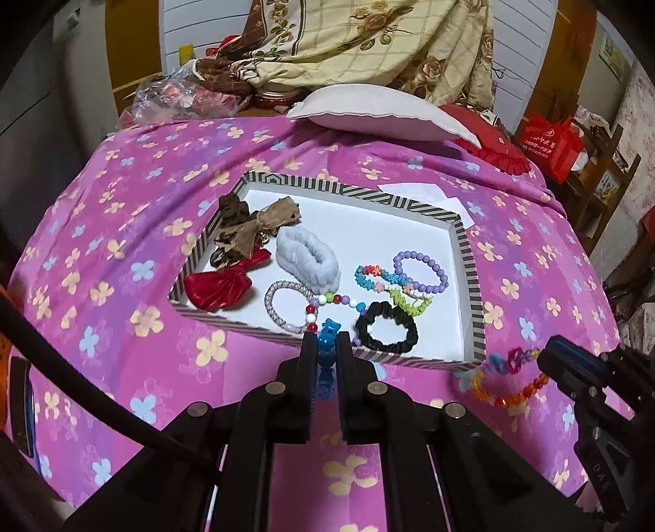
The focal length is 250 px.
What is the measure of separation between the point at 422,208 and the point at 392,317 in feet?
0.577

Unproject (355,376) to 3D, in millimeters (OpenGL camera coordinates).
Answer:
(10, -37, -86)

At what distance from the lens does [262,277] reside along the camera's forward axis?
281mm

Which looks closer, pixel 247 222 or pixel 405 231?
pixel 247 222

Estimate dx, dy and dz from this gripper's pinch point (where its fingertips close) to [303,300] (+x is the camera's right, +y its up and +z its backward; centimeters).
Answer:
(-2.7, 0.7, -14.0)

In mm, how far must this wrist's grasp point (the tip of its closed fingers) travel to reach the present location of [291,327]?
125

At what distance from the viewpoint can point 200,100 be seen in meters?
0.592

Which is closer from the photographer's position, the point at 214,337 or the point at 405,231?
the point at 214,337

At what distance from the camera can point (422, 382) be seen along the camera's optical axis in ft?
0.762

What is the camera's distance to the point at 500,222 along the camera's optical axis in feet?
1.352

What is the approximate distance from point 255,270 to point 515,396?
35.9 cm

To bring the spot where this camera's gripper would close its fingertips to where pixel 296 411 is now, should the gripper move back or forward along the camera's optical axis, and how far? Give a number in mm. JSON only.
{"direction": "back", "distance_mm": 58}

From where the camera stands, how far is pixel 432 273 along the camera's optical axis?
31.2 centimetres

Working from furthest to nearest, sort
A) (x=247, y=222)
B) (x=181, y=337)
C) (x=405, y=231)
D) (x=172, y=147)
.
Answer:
(x=172, y=147) → (x=405, y=231) → (x=247, y=222) → (x=181, y=337)

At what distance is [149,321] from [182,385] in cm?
8.6

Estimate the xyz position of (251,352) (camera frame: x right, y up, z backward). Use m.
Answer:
(-0.076, -0.077, -0.235)

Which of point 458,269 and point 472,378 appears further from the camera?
point 458,269

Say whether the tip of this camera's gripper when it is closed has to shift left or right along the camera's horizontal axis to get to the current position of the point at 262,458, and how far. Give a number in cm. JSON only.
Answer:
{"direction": "left", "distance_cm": 1.6}

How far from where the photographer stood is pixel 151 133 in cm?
49.8

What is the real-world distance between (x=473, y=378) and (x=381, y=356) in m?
0.127

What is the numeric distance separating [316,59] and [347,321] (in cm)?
87.5

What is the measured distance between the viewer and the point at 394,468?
4.6 centimetres

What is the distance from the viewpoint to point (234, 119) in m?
0.545

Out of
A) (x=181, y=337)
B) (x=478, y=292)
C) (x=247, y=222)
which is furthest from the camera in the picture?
(x=247, y=222)

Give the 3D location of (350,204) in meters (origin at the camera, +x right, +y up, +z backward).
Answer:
(0.033, 0.105, -0.363)

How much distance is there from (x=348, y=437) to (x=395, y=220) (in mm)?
334

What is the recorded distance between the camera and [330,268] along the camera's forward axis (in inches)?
9.60
